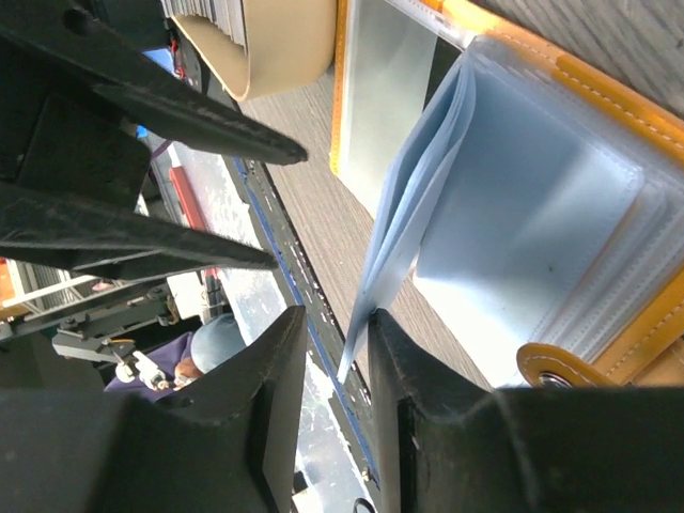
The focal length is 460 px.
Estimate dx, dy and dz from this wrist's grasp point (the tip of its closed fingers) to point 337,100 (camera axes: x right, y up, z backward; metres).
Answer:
(0.000, 0.089, -0.057)

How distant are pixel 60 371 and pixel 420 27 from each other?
172.34 inches

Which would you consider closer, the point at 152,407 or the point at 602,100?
the point at 152,407

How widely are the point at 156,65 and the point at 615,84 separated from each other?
130mm

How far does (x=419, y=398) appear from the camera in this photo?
0.243 feet

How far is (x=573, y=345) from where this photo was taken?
11.9 cm

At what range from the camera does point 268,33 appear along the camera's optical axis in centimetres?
17.1

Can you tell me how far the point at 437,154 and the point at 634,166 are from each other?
42mm

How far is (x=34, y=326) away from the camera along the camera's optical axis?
3275mm

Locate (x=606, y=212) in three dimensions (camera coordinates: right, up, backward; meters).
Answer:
(0.056, 0.009, -0.097)

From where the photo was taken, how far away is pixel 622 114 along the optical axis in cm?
9.5

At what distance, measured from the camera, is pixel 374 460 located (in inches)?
14.48

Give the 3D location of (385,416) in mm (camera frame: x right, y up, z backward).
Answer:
(9, -33, -94)

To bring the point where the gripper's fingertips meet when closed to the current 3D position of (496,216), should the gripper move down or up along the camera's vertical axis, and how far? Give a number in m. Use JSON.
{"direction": "up", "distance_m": 0.031}

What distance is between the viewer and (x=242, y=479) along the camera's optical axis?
5.9 centimetres

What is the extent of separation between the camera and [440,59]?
5.33 inches

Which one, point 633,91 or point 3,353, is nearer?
point 633,91

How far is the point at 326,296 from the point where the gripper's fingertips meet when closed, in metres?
0.189

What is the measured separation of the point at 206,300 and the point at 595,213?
102.7cm

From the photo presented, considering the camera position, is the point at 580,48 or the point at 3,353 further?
the point at 3,353

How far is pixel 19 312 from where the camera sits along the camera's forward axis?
3.246m

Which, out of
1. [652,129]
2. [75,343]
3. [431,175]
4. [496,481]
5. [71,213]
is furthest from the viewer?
[75,343]

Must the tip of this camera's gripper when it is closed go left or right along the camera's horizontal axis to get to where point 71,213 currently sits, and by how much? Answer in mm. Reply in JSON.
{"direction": "left", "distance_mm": 79}

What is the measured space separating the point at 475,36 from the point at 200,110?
8.8 centimetres

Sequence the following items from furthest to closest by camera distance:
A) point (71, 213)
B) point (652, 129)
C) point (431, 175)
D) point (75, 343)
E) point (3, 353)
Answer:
1. point (3, 353)
2. point (75, 343)
3. point (71, 213)
4. point (431, 175)
5. point (652, 129)

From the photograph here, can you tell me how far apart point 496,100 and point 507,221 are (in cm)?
3.1

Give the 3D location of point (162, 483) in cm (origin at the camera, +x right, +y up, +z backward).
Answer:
(-1.7, -2.1, -4.2)
